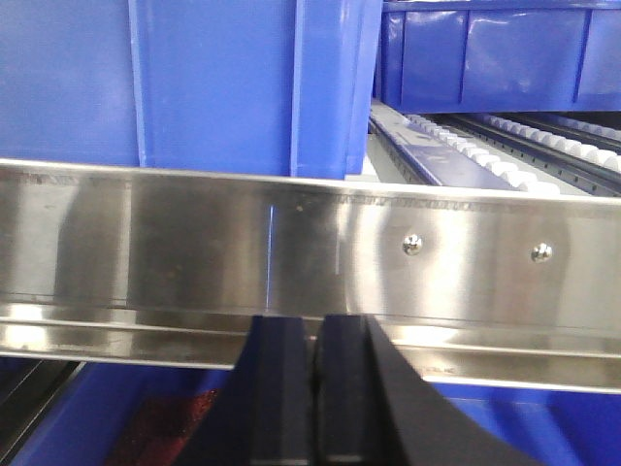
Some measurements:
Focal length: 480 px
The distance between the camera and the point at (464,429) comes out to 7 cm.
Of the point at (588,410) and the point at (191,286), the camera is farther from the point at (588,410).
The point at (458,282) sits 22 cm from the camera.
The distance from the camera to the point at (316,38) is 21 cm.
Looking through the camera, the point at (57,168) is about 22 cm away.
A straight line from the point at (15,158) to the point at (464,429) would be 23 cm long.
The camera sees the point at (15,158) at a depth of 22 cm.
In the real scene, the point at (191,286) and the point at (316,38) are separated by 13 cm, point to point.
